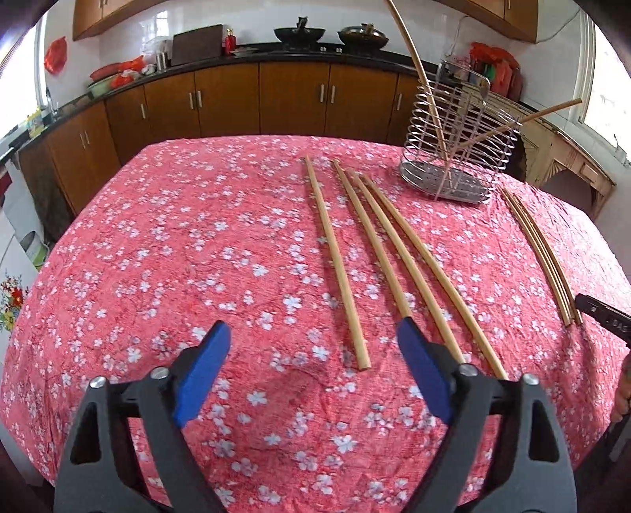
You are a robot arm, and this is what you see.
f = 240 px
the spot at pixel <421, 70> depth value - 0.179 metres.
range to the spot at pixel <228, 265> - 0.175 metres.
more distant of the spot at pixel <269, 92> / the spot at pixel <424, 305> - The spot at pixel <269, 92>.
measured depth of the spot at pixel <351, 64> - 0.972 metres.
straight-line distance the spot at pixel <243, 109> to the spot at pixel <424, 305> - 1.398 metres.
